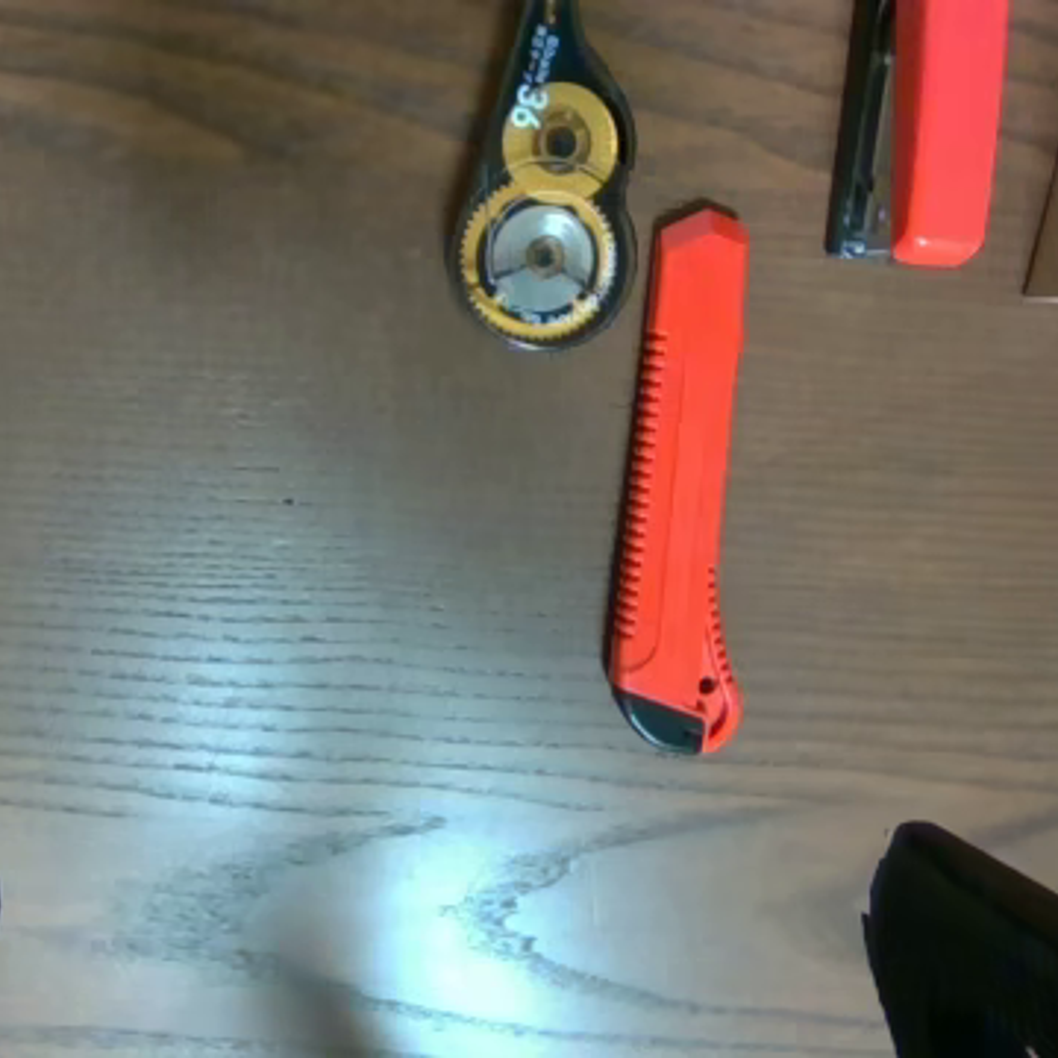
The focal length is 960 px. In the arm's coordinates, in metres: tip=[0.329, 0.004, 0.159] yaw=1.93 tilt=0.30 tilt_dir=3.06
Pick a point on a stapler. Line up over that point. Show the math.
Stapler: at (921, 127)
Spot straight below the gripper: (342, 537)
Error right in the picture: about 0.130 m
Error up in the picture: about 0.103 m
Picture right, in the arm's axes = (cos(yaw), sin(yaw)) = (cos(1.93), sin(1.93)) = (-0.352, 0.936)
Picture up, in the arm's axes = (-sin(yaw), cos(yaw)) = (-0.936, -0.352)
Move = error right * picture right + error up * picture up = 0.130 * (-0.352, 0.936) + 0.103 * (-0.936, -0.352) = (-0.142, 0.085) m
Target = tip + move = (0.329, 0.004) + (-0.142, 0.085) = (0.187, 0.089) m
Length of the move = sqrt((-0.142)^2 + 0.085^2) = 0.165 m
Lined up before moving (within 0.02 m)? 0.165 >= 0.02, so no
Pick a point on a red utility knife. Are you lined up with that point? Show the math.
Red utility knife: at (671, 674)
Spot straight below the gripper: (342, 537)
Error right in the picture: about 0.090 m
Error up in the picture: about -0.037 m
Picture right, in the arm's axes = (cos(yaw), sin(yaw)) = (cos(1.93), sin(1.93)) = (-0.352, 0.936)
Picture up, in the arm's axes = (-sin(yaw), cos(yaw)) = (-0.936, -0.352)
Move = error right * picture right + error up * picture up = 0.090 * (-0.352, 0.936) + (-0.037) * (-0.936, -0.352) = (0.003, 0.097) m
Target = tip + move = (0.329, 0.004) + (0.003, 0.097) = (0.332, 0.101) m
Length of the move = sqrt(0.003^2 + 0.097^2) = 0.097 m
Lined up (within 0.02 m)? 0.097 >= 0.02, so no
